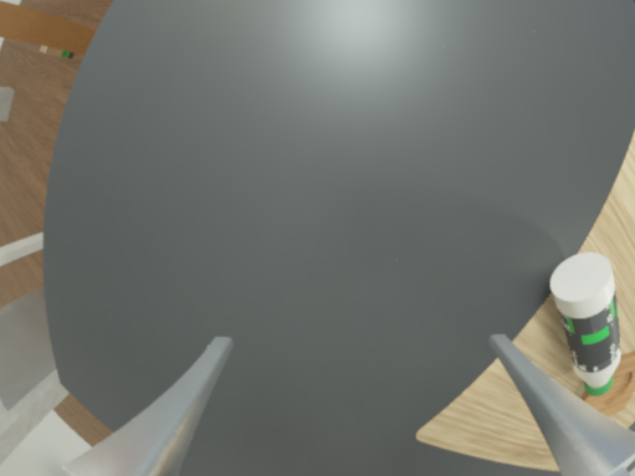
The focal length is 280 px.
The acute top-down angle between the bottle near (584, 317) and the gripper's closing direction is 51 degrees.
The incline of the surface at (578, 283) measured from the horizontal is 90 degrees.
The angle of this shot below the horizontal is 74 degrees.
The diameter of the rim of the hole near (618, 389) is 5 cm.
